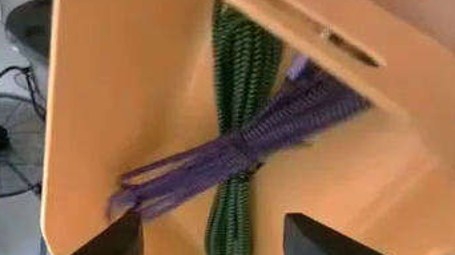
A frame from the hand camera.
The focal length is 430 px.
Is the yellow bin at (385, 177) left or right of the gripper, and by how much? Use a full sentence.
Laterally, the yellow bin lies away from the gripper tips by 77 mm right.
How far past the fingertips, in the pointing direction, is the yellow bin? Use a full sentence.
The yellow bin lies ahead of the gripper tips, along the gripper axis, by 71 mm.
